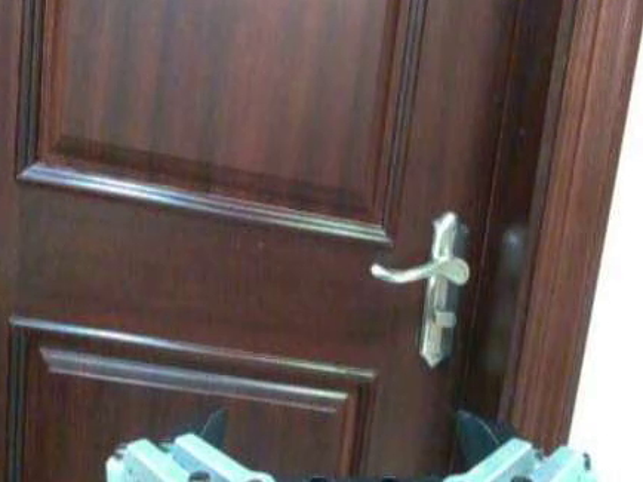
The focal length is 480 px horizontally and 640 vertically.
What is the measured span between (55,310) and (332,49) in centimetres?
41.7

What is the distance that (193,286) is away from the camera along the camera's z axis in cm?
60.3

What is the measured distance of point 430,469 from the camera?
656 mm

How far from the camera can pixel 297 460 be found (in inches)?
25.11

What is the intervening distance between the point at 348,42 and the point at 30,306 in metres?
0.460

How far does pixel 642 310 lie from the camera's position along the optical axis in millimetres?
553

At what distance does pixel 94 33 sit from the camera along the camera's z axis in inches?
22.41

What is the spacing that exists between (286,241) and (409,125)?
187mm

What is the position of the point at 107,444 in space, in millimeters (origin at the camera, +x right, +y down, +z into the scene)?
(-274, 195, 613)

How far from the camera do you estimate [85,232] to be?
1.925 feet

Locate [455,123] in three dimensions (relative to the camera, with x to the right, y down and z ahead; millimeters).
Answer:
(169, -110, 608)

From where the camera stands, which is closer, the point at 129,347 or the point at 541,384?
the point at 541,384

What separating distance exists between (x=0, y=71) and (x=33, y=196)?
11.1 centimetres

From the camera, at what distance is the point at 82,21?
1.860 feet

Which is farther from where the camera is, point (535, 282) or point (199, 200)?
point (199, 200)

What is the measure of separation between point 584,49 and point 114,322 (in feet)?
1.920

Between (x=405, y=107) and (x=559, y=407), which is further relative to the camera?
(x=405, y=107)

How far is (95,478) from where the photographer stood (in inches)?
24.31

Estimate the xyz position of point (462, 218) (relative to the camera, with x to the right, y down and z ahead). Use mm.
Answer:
(183, -22, 622)

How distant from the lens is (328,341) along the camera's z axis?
623 millimetres

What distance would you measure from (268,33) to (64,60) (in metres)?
0.241
